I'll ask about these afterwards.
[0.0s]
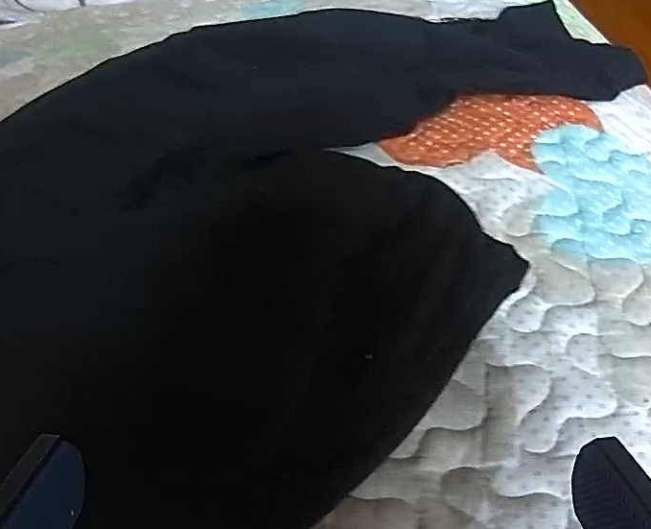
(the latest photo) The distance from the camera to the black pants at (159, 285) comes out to 20 cm.
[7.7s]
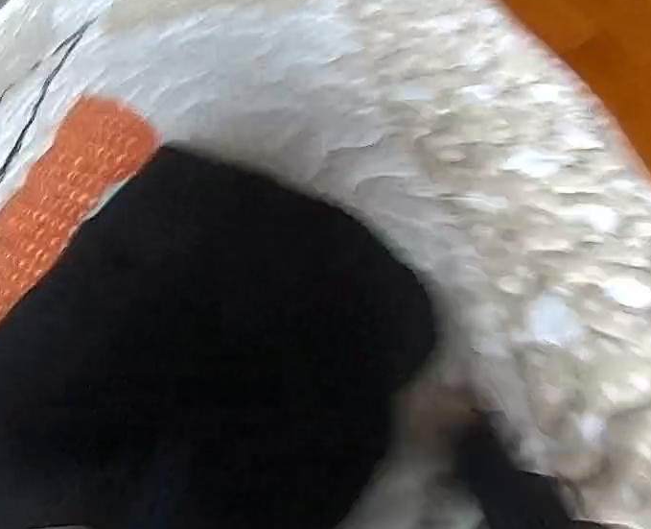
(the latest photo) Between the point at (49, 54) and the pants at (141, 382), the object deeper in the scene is the point at (49, 54).
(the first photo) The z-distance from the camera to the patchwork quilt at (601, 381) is 18 cm.
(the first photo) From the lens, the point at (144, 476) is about 16 cm away.
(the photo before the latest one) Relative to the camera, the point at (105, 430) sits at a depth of 17 cm.
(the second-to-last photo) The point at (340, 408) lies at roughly 17 cm from the camera.
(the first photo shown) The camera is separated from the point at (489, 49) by 28 cm.
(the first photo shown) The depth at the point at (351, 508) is 17 cm.
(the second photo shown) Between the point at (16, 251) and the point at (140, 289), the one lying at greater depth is the point at (16, 251).
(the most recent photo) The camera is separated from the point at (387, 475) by 11 cm.
